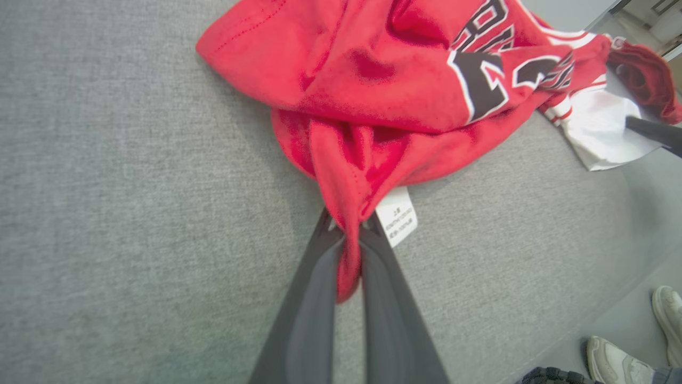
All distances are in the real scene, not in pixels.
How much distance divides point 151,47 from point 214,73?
0.03 metres

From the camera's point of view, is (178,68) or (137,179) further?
(178,68)

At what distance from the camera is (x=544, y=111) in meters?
0.21

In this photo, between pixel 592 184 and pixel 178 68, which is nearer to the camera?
pixel 178 68

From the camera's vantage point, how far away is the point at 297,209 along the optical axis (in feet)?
0.38

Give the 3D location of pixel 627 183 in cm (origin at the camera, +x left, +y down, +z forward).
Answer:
(-26.9, -0.2, 23.2)

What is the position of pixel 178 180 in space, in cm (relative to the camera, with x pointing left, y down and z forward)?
(6.4, -0.2, 10.3)

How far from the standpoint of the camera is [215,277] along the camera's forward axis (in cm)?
9.6

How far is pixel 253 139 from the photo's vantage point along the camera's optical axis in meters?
0.12

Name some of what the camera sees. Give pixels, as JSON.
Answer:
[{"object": "red cloth", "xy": [346, 160]}]

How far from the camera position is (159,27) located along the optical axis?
12.7cm

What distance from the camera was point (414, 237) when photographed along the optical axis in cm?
13.1

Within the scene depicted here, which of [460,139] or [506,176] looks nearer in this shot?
[460,139]

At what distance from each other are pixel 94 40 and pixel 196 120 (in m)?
0.06

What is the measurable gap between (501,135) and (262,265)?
0.474 ft

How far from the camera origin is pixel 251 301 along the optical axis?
0.321ft

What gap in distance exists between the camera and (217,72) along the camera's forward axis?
127 mm

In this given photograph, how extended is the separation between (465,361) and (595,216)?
167 mm
